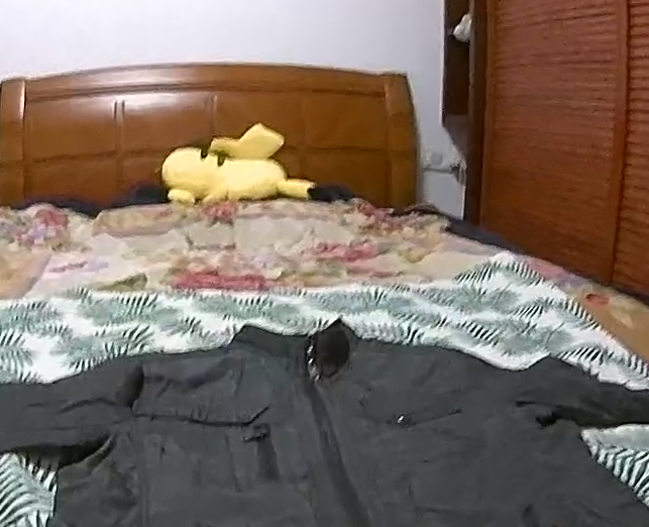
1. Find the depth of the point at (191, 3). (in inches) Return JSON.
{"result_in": 82.6}
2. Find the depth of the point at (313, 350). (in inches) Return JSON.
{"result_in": 31.0}
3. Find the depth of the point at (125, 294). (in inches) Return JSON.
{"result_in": 44.4}
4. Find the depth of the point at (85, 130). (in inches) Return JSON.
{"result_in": 78.3}
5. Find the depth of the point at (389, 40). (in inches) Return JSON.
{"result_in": 91.0}
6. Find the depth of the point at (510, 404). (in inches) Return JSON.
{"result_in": 26.9}
